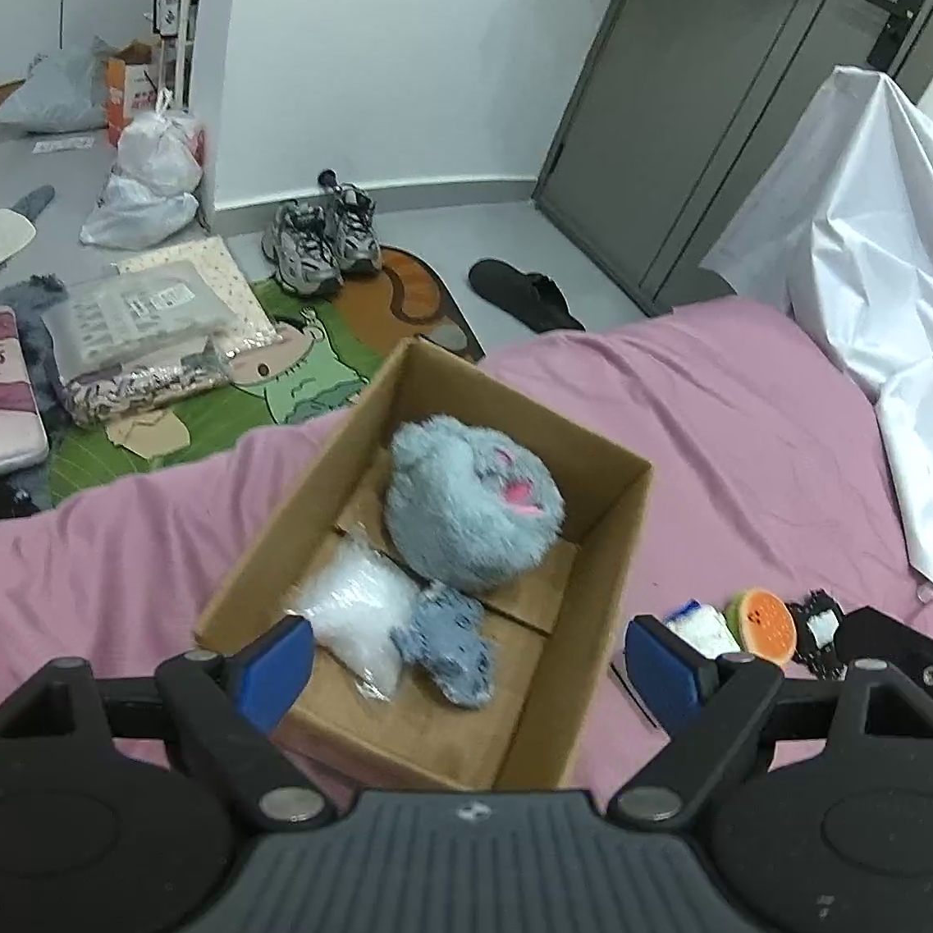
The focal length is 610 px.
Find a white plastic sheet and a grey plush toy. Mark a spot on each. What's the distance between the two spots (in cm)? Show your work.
White plastic sheet: at (862, 233), depth ≈ 58.3 cm
Grey plush toy: at (475, 507), depth ≈ 28.5 cm
Difference in the image plane ≈ 56.6 cm
Depth difference = 58.3 − 28.5 = 29.8 cm
Straight-line distance = √(difference in the image plane² + depth difference²) = √(56.6² + 29.8²) = 64.0 cm
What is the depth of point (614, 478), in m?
0.320
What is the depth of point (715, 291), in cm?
120.5
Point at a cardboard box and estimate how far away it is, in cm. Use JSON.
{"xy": [425, 741], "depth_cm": 27.8}
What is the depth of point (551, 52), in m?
1.151
